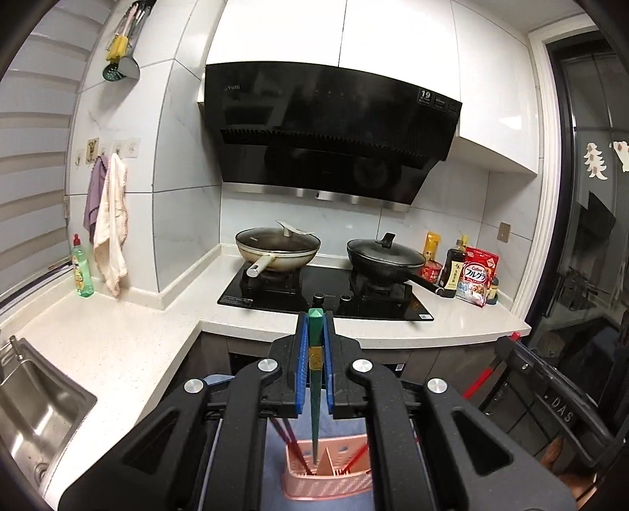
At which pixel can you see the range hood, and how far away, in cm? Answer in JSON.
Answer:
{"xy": [330, 133], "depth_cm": 73.2}

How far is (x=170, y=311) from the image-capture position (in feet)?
2.088

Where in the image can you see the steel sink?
[35,413]

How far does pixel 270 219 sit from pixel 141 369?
2.903ft

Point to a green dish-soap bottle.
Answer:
[83,272]

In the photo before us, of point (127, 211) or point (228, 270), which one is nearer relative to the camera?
point (127, 211)

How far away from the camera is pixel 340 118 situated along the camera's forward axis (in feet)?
2.284

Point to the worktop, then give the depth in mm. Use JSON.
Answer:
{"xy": [118, 353], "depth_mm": 409}

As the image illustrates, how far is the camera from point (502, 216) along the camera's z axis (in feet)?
3.269

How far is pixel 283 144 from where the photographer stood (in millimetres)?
876

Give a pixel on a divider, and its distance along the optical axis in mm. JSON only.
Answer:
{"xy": [324, 462], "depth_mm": 271}

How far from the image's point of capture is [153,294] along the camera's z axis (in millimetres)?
611

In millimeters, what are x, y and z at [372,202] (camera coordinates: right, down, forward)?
(262, -245, 1080)

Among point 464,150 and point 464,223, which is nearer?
point 464,150

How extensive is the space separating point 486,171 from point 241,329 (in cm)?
146.1

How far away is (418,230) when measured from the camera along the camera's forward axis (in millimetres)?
1186

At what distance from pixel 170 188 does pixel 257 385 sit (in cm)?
74.0

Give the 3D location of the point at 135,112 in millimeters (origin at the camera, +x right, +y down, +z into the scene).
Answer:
(-512, -408, 454)

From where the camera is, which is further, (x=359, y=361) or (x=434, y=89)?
(x=434, y=89)

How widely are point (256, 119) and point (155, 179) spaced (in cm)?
38.5

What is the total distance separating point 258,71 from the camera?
59.1 cm

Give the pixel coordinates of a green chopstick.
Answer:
(314,392)

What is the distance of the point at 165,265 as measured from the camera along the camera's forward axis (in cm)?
65.3
